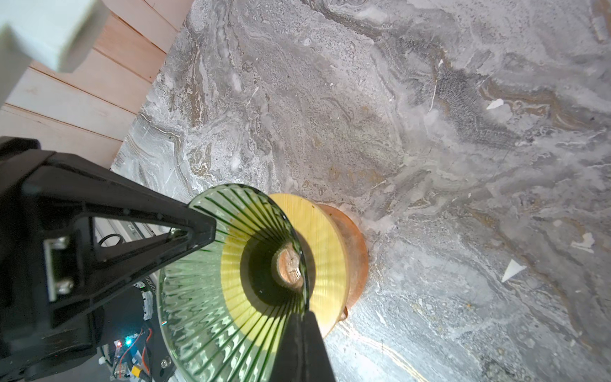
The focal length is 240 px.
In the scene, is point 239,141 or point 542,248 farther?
point 239,141

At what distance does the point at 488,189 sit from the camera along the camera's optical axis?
0.679 ft

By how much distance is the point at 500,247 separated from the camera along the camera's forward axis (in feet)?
0.65

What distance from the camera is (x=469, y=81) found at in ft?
0.74

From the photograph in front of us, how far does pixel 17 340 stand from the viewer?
0.09 meters

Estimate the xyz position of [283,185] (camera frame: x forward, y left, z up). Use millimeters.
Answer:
(287, 27, 7)

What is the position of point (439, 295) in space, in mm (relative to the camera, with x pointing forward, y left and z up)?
(210, -115, -84)

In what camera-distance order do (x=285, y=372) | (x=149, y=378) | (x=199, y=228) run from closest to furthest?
(x=285, y=372) < (x=199, y=228) < (x=149, y=378)

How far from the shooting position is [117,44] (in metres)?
0.43

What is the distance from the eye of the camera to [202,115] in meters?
0.36

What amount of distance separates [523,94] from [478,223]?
11.1 cm

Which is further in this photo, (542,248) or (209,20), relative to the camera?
(209,20)

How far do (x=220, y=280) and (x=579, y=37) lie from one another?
33.3cm

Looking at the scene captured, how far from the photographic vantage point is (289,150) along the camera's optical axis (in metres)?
0.29

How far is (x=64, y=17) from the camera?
7.8 centimetres

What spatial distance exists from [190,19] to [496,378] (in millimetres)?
586

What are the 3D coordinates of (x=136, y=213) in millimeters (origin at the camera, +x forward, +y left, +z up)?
(116, 84, -10)

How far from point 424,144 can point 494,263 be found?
0.11 metres

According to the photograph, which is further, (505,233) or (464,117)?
(464,117)

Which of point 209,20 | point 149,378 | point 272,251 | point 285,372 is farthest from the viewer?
point 209,20

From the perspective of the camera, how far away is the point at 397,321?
220 millimetres

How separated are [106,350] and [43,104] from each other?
394mm

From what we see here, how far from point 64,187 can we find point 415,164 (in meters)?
0.25
